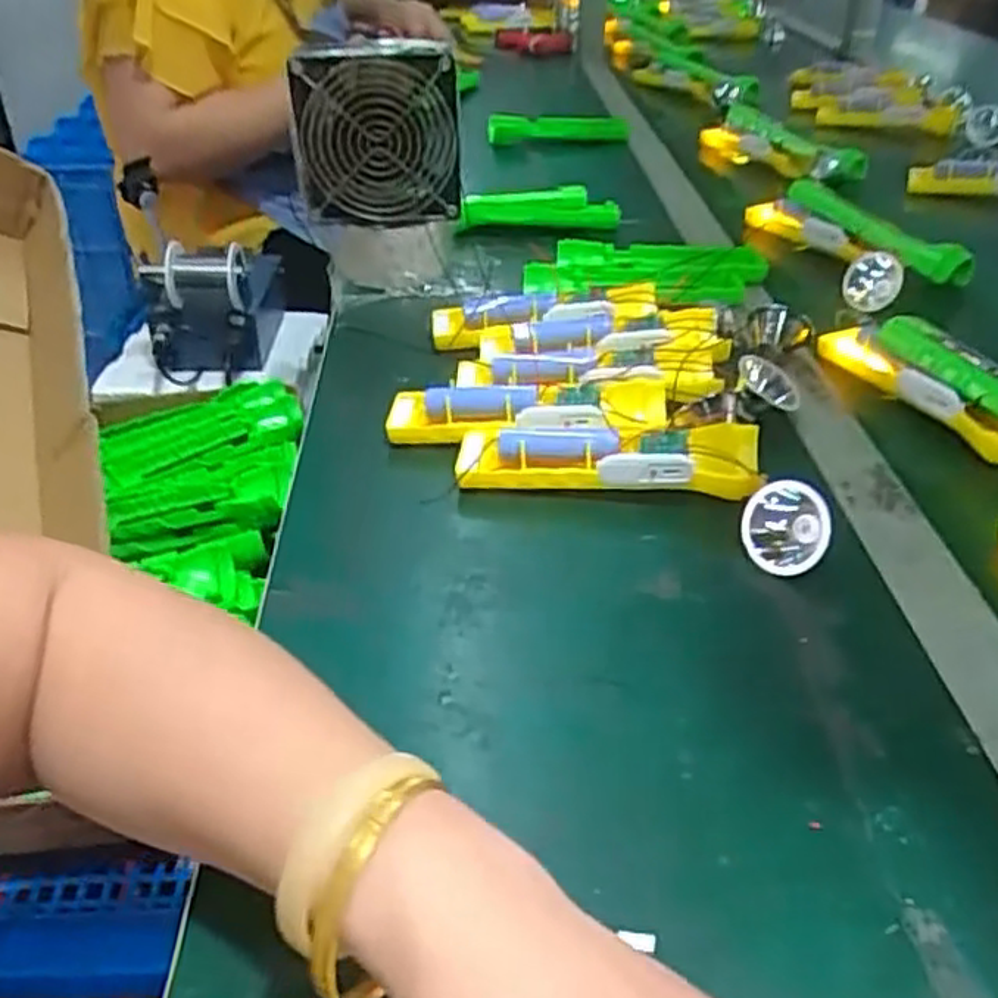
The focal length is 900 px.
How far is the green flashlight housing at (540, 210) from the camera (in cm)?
81.3
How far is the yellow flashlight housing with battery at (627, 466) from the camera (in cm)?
49.6
